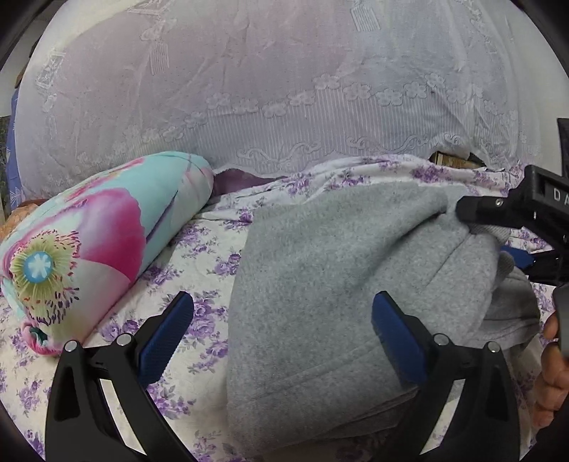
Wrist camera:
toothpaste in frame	nope
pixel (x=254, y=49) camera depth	32.5 centimetres
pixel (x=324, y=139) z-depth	39.4 centimetres
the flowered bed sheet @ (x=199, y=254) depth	28.9 centimetres
